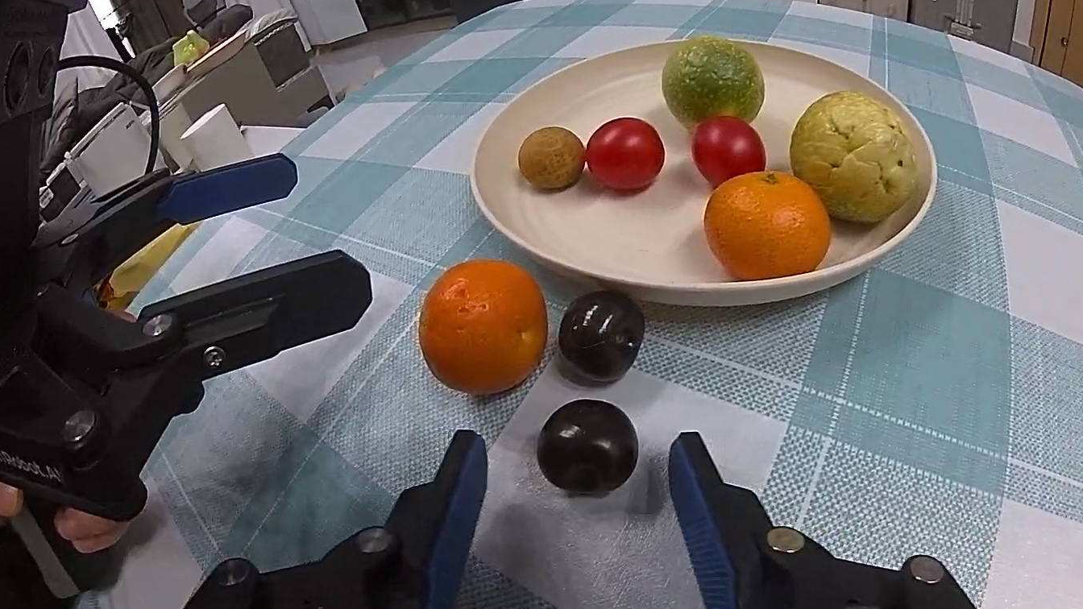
Which is nearer to bumping into the bottom border of the picture: the orange at x=482, y=323 or the small round brown fruit at x=549, y=159? the orange
Which side of the checked teal cloth at x=988, y=403 do I nudge, right or left, so it ends up farther from the middle of the image? left
Turn the image a quarter turn anticlockwise: which of the small round brown fruit at x=549, y=159 or the orange at x=482, y=323 is then nearer the right-hand edge? the orange
